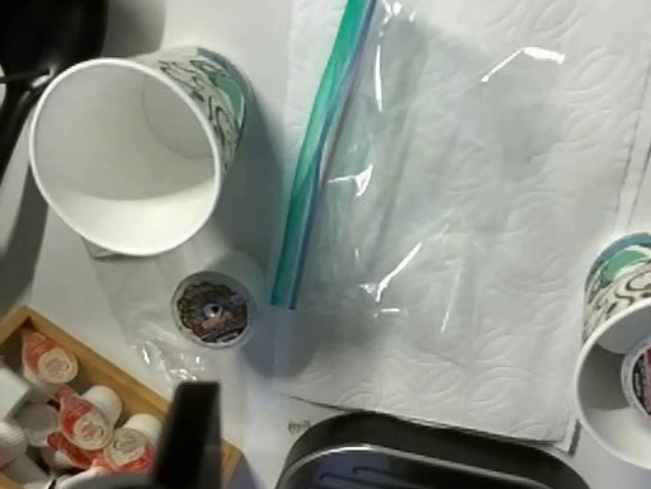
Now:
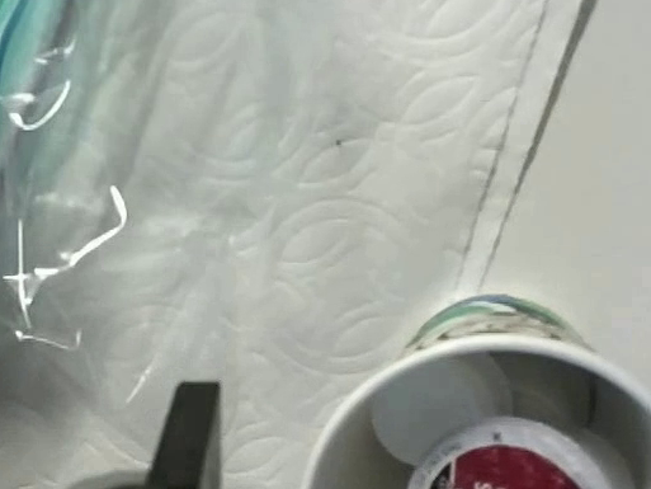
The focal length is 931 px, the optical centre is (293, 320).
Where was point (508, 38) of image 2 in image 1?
[629, 83]
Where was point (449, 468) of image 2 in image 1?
[643, 355]
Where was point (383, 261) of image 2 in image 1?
[564, 223]
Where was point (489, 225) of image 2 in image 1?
[629, 192]
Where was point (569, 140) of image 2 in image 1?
out of view
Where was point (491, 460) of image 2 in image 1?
out of view
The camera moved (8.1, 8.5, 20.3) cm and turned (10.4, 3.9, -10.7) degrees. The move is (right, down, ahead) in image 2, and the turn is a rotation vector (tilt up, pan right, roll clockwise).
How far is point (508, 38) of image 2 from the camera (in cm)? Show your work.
Same point in image 1: (629, 83)
Lens distortion: small
Corrected for the turn = (629, 83) rotated by (-10.4, -3.9, 10.7) degrees = (573, 316)
Disparity in y = 316 - 38 = 278 px
Pixels from centre = 316 - 320 = -4 px
Depth = (focal length * move down - pixels from centre * move ahead) / disparity = (931 * 8.5 - (-4) * 20.3) / 278 = (7913.5 - (-81.2)) / 278 = 7994.7 / 278 = 28.8 cm
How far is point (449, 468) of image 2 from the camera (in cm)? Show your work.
Same point in image 1: (643, 355)
Lens distortion: small
Corrected for the turn = (643, 355) rotated by (-10.4, -3.9, 10.7) degrees = (553, 583)
Disparity in y = 583 - 468 = 115 px
Pixels from centre = 583 - 320 = 263 px
Depth = (focal length * move down - pixels from centre * move ahead) / disparity = (931 * 8.5 - 263 * 20.3) / 115 = (7913.5 - 5338.9) / 115 = 2574.6 / 115 = 22.4 cm
